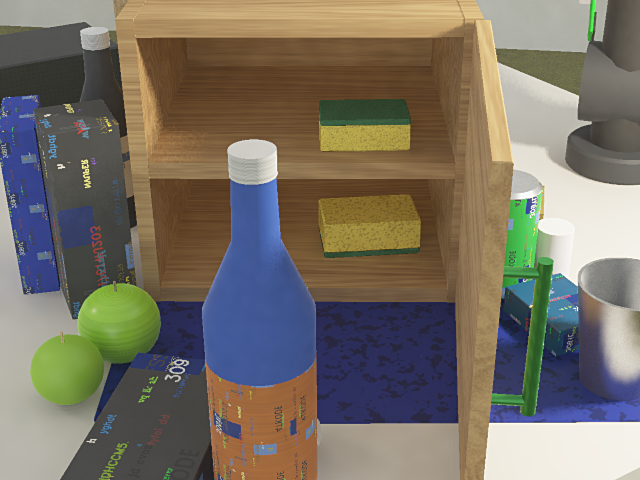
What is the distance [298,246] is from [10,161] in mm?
315

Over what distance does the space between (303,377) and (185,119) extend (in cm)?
46.1

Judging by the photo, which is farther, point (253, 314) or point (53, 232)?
point (53, 232)

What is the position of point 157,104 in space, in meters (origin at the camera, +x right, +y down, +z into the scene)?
(-0.163, -0.136, 0.989)

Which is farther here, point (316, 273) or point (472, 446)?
point (316, 273)

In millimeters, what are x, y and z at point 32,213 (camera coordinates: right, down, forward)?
(-289, -27, 987)

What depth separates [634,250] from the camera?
1.103 m

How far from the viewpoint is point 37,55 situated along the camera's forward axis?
7.610 ft

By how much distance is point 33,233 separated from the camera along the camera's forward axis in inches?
39.25

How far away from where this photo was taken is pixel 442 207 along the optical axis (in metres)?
1.052

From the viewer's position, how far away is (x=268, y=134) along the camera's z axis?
1.000 metres

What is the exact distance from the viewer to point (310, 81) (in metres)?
1.140

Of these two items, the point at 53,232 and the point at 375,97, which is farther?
the point at 375,97

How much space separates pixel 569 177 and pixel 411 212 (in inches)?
12.28

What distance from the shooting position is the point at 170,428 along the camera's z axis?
74.2cm

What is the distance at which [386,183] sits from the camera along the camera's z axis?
4.006 feet

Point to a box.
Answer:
(85, 198)

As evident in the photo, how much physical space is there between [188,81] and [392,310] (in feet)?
1.221
